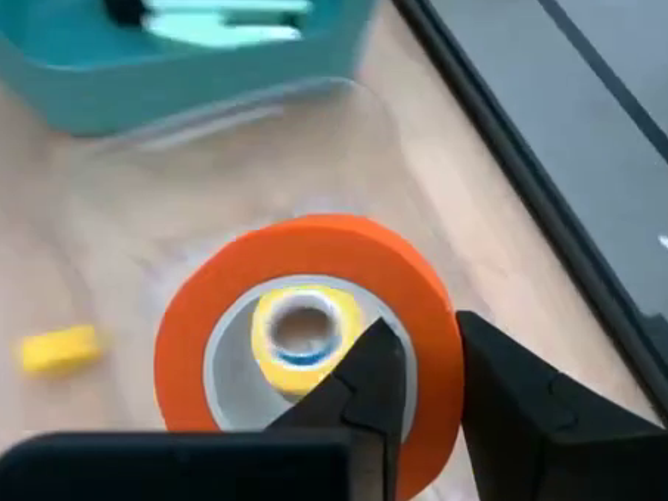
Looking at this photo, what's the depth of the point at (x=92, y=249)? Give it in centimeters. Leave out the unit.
32.4
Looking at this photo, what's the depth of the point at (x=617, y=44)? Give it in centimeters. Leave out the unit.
171.3
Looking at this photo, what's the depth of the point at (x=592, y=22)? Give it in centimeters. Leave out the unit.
176.3
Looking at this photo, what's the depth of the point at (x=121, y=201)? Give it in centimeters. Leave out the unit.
33.9
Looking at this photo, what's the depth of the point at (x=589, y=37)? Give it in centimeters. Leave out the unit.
172.7
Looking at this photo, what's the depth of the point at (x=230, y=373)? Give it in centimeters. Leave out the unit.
10.0
